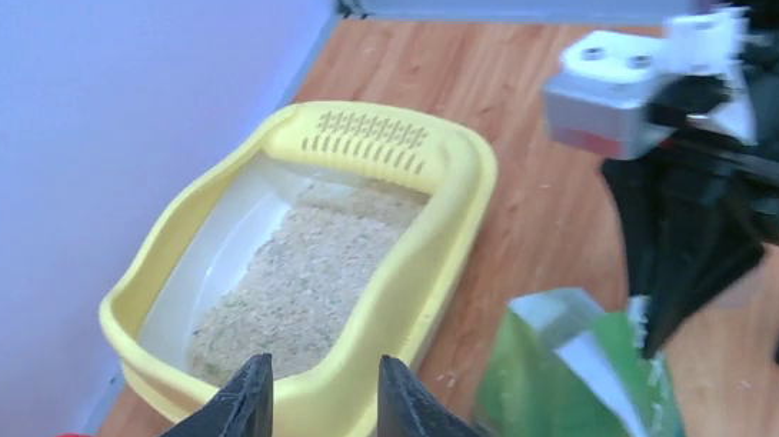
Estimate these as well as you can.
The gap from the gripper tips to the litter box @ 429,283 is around 36.6 cm.
